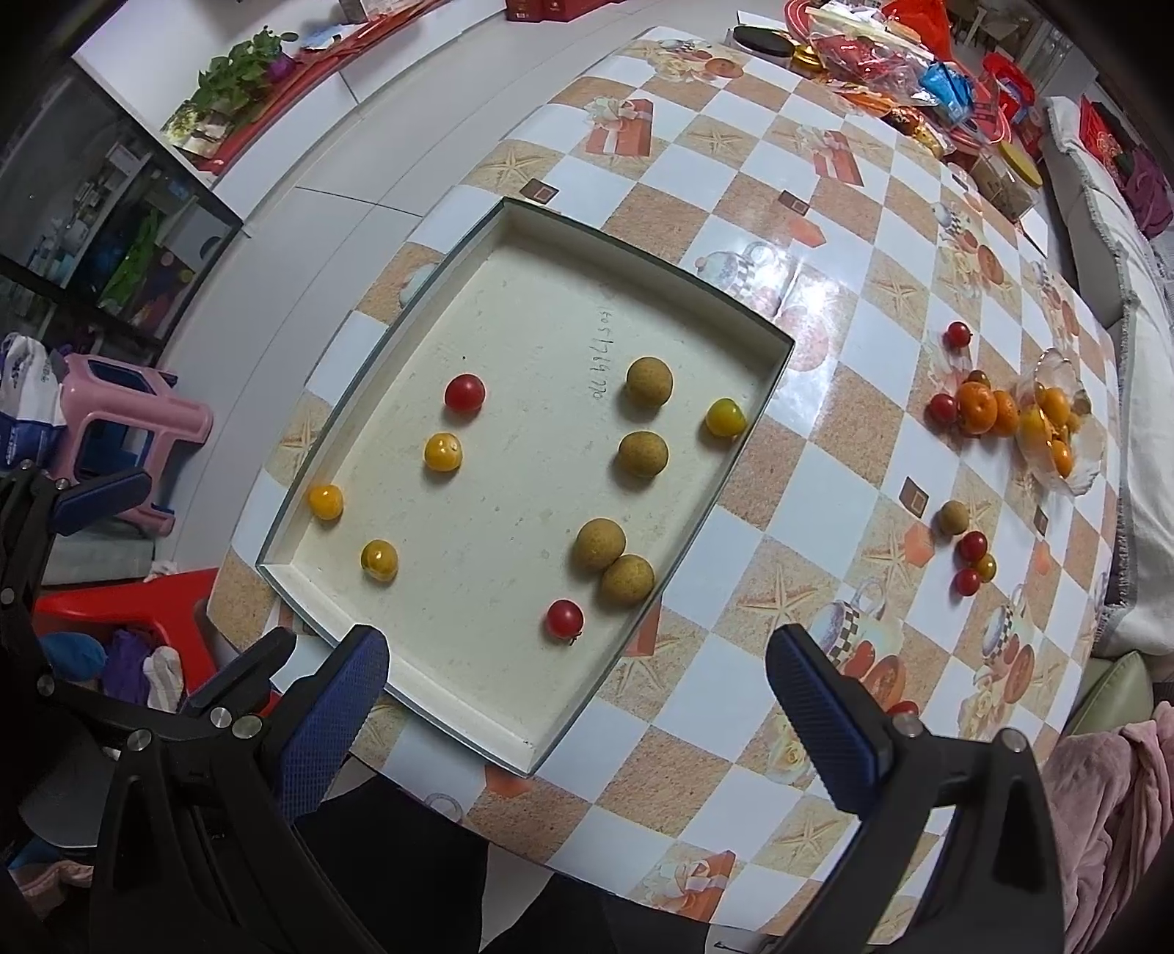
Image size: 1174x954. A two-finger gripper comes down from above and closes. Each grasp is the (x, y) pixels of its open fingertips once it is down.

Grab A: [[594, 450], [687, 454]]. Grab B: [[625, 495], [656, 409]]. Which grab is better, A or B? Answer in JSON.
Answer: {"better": "A", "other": "blocked"}

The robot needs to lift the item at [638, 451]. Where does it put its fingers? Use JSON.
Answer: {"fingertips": [[602, 440], [679, 476]]}

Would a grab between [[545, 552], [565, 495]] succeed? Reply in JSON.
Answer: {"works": false, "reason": "misses"}

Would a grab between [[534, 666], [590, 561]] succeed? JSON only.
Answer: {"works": false, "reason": "blocked"}

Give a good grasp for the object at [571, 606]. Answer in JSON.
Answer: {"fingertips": [[553, 644], [575, 589]]}

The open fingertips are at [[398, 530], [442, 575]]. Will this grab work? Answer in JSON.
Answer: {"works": false, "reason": "slips"}

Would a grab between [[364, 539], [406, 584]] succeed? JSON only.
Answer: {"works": true}

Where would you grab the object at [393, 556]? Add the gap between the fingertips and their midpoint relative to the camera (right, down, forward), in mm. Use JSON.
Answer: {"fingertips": [[385, 523], [388, 597]], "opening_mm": 45, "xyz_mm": [-115, 36, 256]}

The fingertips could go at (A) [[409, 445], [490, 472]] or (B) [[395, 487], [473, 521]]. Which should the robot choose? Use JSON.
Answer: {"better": "A", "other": "misses"}

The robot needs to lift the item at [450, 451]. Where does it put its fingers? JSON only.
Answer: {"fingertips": [[406, 452], [495, 460]]}

